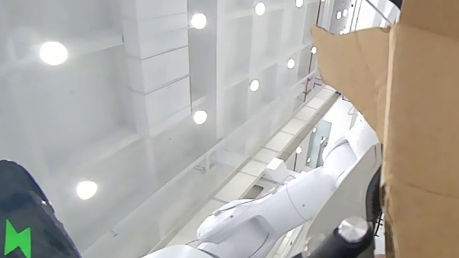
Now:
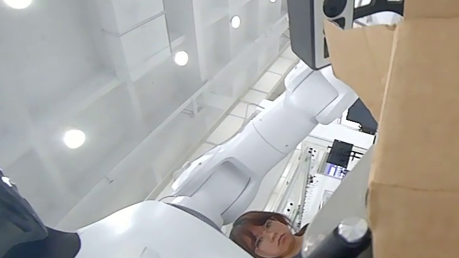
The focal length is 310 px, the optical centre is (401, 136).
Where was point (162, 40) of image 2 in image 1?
[184, 100]
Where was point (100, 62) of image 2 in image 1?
[122, 118]
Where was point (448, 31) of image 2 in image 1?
moved
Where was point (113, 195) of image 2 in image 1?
[115, 248]
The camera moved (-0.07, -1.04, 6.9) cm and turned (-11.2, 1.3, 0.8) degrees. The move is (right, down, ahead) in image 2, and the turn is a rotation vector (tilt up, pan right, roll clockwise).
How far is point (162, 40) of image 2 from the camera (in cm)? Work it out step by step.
Match in image 1: (184, 100)
Lens distortion: too large to triangulate
Estimated depth ≈ 444.2 cm
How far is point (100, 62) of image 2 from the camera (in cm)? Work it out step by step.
Match in image 1: (122, 118)
Lens distortion: too large to triangulate
Estimated depth ≈ 382.6 cm
